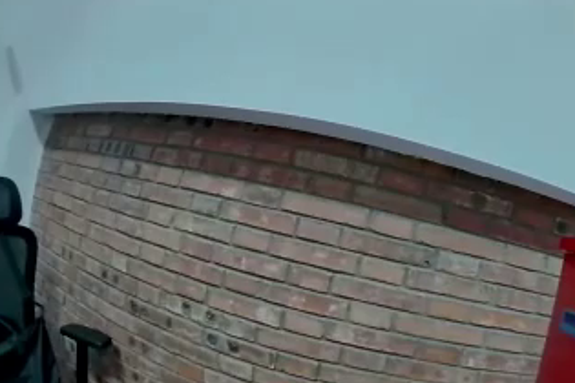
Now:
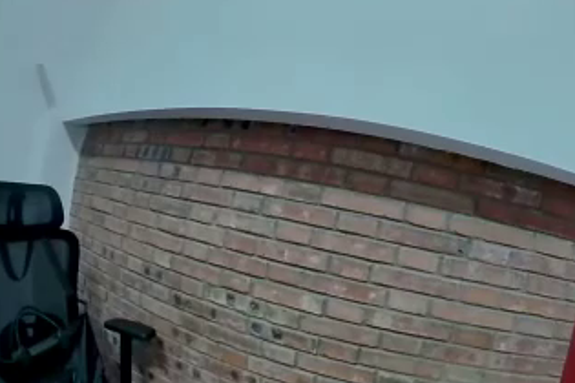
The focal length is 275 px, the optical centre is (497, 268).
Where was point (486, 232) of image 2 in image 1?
[454, 243]
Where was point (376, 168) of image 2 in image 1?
[340, 172]
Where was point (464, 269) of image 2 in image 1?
[431, 280]
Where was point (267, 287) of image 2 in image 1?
[223, 296]
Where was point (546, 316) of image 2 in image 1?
[517, 330]
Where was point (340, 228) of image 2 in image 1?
[300, 236]
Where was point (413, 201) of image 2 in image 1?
[378, 208]
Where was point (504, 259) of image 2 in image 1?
[473, 271]
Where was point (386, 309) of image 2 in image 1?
[347, 322]
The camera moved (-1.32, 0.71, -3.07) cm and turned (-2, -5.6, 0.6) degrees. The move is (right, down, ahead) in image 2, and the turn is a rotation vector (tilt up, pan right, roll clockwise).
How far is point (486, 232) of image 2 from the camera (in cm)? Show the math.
Match in image 1: (454, 243)
Lens distortion: small
With the camera's turn undone = (454, 243) rotated by (2, 5.6, -0.6) degrees = (481, 234)
Shift in x = 481 − 486 = -5 px, too small to triangulate
Depth ≈ 74.3 cm
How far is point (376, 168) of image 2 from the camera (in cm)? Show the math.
Match in image 1: (340, 172)
Lens distortion: too large to triangulate
Depth ≈ 68.3 cm
